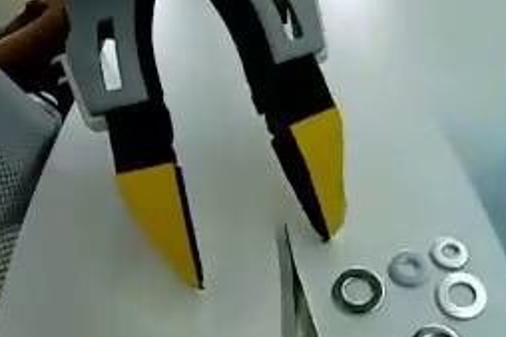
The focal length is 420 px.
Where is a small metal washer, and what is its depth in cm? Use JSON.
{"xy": [357, 276], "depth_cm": 15.6}
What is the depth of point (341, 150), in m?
0.15
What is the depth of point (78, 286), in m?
0.17
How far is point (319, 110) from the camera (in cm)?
14.8
